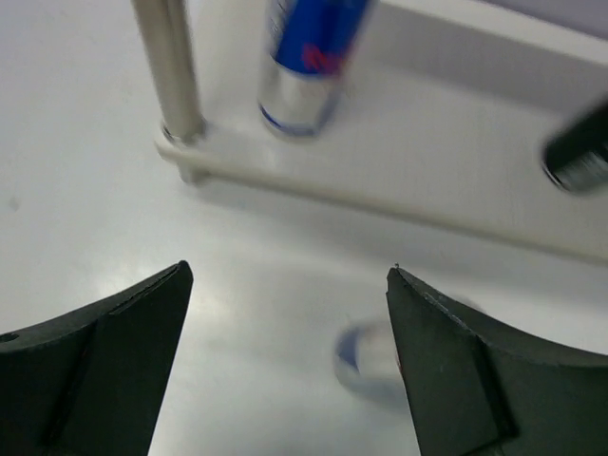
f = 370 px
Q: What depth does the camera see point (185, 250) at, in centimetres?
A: The camera is 29.8 cm from point (185, 250).
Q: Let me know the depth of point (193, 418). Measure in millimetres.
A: Roughly 260 mm.
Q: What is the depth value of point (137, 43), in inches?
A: It's roughly 14.0 in from the lens.
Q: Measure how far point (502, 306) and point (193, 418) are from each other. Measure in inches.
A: My estimate is 10.7 in.
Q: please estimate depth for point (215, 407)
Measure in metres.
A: Looks like 0.265 m.
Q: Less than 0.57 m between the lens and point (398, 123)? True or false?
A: True
